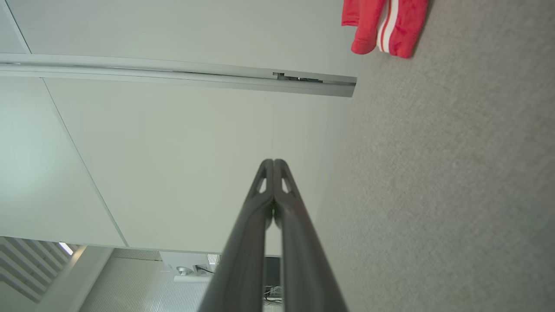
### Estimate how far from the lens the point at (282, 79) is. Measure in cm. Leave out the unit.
66.7

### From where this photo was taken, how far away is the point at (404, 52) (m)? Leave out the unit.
0.207

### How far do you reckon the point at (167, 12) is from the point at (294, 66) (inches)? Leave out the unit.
14.6

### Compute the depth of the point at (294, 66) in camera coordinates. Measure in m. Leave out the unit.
0.638

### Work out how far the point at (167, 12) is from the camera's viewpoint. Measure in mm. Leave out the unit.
552

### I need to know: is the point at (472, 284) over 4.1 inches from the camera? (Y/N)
Y

